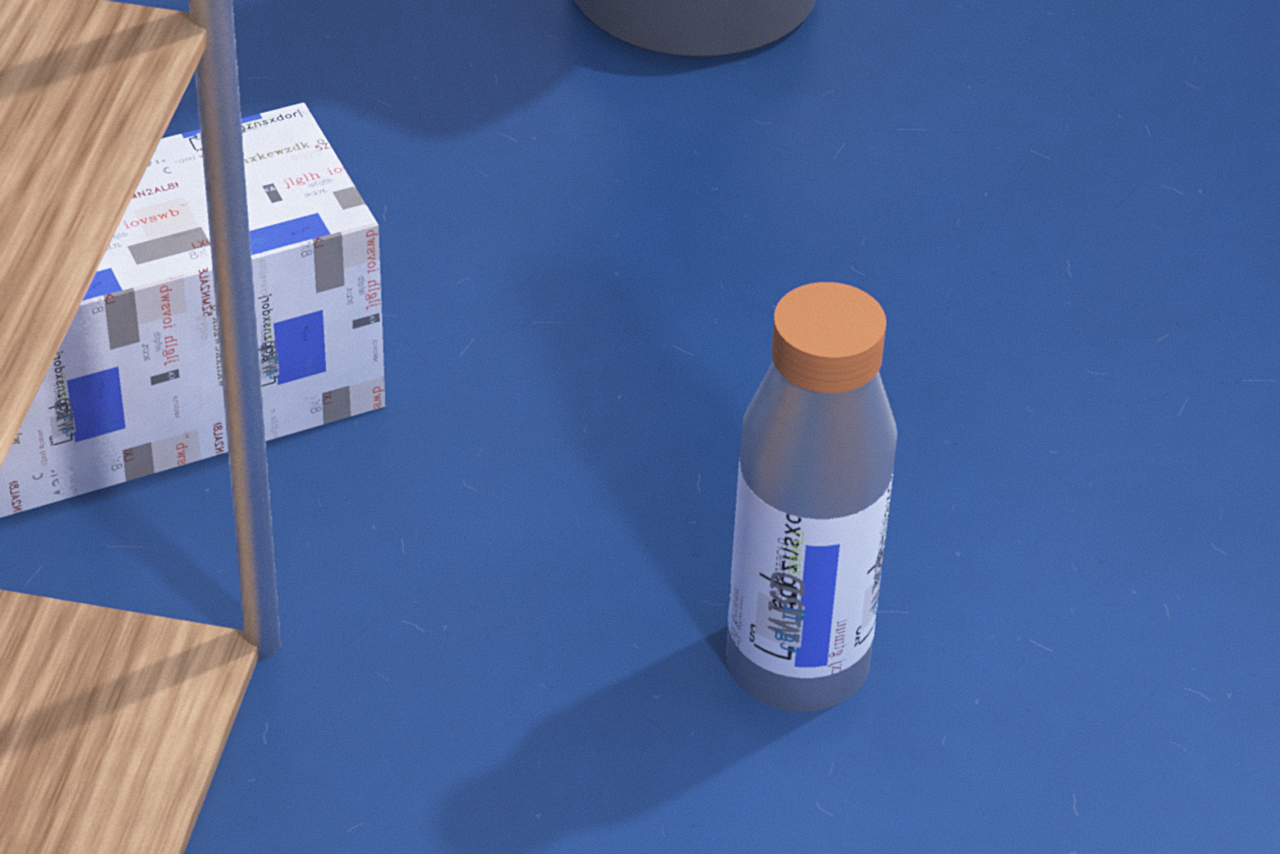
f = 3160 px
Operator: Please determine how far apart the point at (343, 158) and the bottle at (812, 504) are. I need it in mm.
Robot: 303 millimeters
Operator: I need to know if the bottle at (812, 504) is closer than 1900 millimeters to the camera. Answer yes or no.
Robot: yes
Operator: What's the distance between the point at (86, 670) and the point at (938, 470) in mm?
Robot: 273 millimeters
